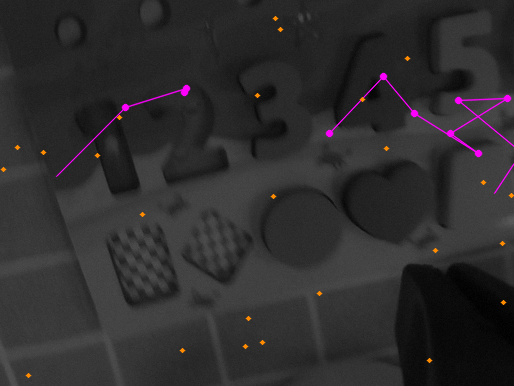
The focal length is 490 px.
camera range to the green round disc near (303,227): 8.1 inches
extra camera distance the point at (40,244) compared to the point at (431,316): 4.9 inches
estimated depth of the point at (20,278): 8.4 inches
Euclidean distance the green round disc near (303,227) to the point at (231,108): 2.3 inches
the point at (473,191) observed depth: 8.1 inches
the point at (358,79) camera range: 7.7 inches
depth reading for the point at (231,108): 7.9 inches
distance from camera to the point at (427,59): 7.9 inches
